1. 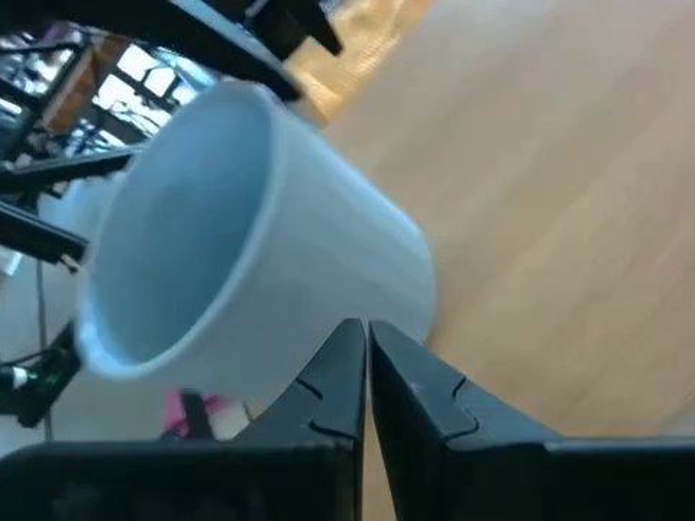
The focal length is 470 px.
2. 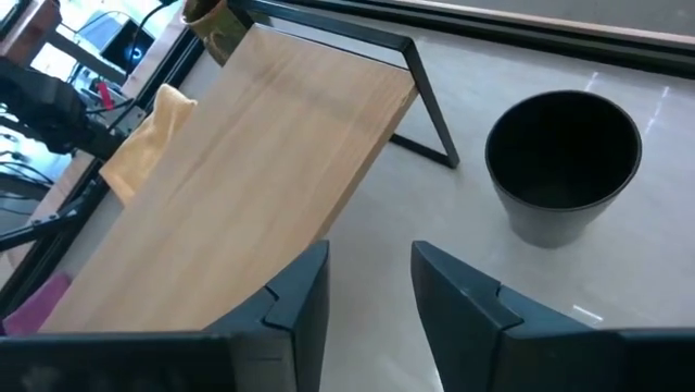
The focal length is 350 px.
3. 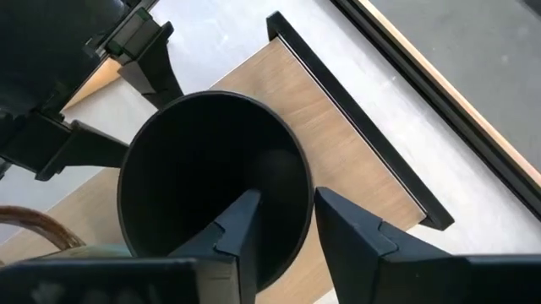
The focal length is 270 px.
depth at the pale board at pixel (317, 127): 23.1 cm
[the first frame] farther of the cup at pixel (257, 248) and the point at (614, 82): the point at (614, 82)
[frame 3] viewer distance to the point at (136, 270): 3.3 cm
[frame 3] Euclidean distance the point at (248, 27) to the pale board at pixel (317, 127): 25.6 cm
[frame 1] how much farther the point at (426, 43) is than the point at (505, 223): 6.1 cm
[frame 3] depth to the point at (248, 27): 41.3 cm
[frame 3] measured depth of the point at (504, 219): 34.6 cm
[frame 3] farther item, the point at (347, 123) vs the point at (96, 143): the point at (347, 123)
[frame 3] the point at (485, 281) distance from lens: 3.7 cm
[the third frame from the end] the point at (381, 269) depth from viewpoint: 13.5 cm
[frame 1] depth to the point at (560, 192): 15.8 cm
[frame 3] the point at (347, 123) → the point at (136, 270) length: 21.4 cm
